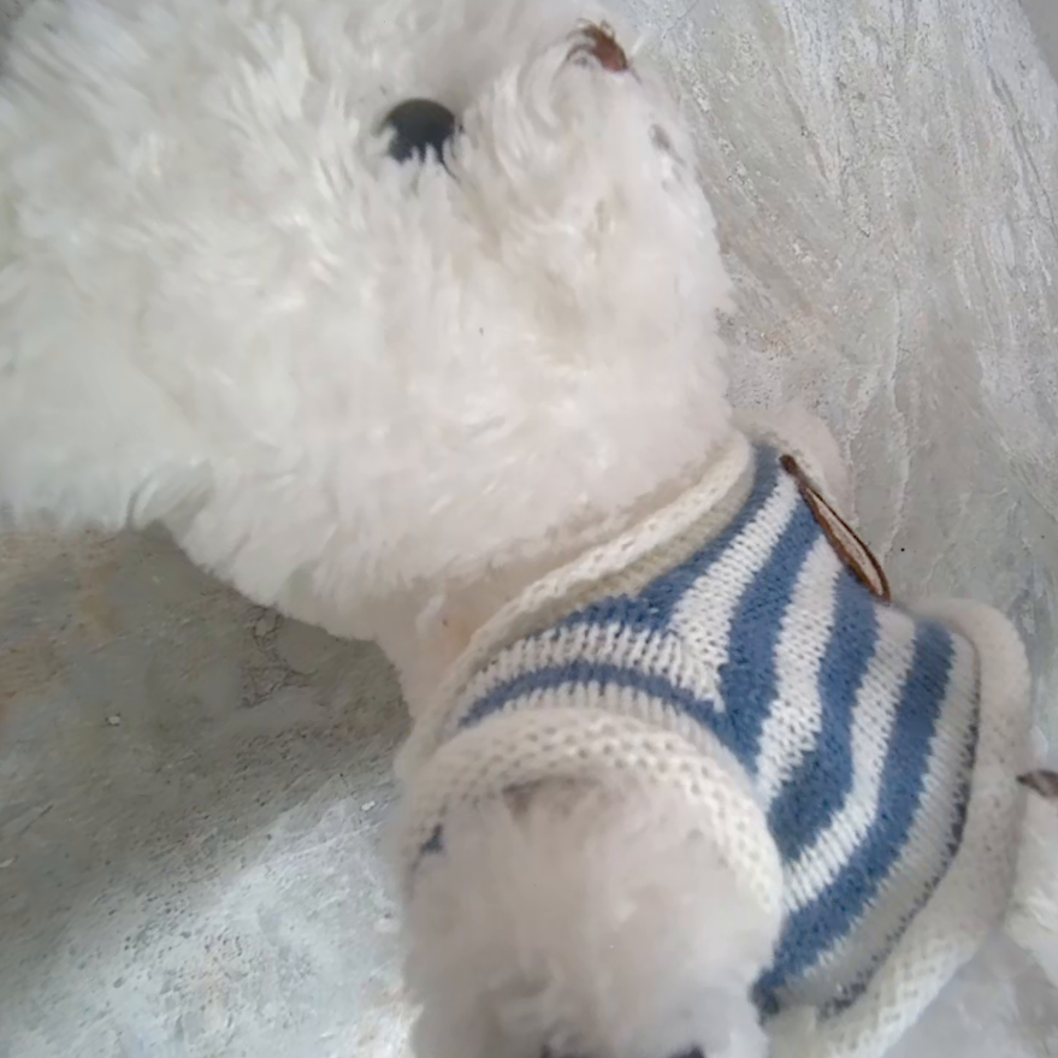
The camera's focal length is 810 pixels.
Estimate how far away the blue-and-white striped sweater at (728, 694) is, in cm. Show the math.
Real span ~ 7.0 cm
Endpoints: (612, 593), (939, 878)
Apparent span = sqrt((939 - 612)**2 + (878 - 593)**2) = 434 px
Distance from the camera = focal length * real span / apparent span = 810 * 7.0 / 434 = 13.1 cm
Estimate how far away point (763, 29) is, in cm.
32.6
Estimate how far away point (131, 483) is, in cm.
11.3
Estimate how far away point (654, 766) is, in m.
0.096
